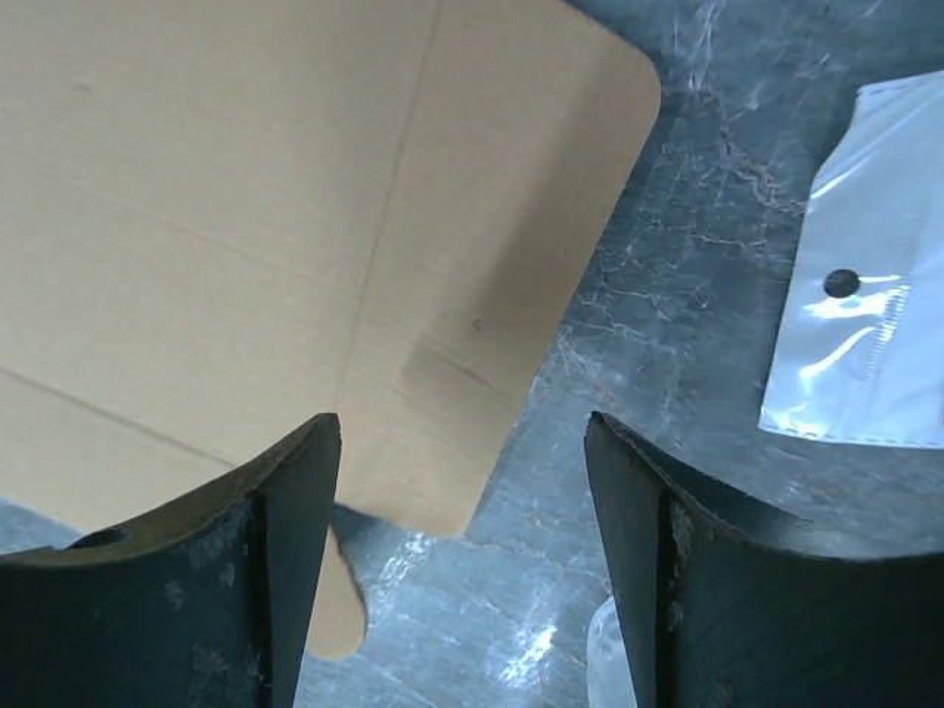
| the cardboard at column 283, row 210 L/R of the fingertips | Left. |
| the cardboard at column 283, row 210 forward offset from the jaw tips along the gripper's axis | 6.0 centimetres. |
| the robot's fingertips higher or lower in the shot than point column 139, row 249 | Lower. |
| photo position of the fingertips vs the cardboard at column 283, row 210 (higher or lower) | Lower. |
